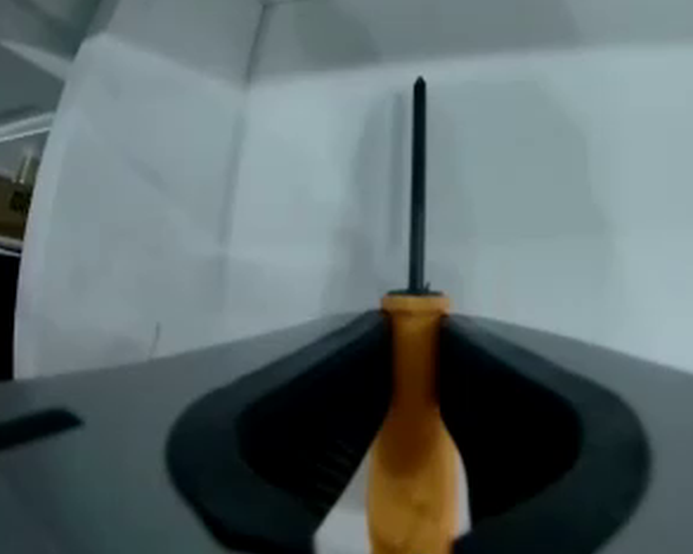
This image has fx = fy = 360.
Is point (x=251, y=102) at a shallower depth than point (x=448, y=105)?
no
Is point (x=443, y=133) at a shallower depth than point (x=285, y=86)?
yes
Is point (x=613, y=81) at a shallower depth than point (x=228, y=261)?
yes
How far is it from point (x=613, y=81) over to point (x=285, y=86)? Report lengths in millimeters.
about 160 mm
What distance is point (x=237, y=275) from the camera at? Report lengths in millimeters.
about 177 mm
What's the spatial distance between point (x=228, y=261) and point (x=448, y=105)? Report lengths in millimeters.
about 127 mm
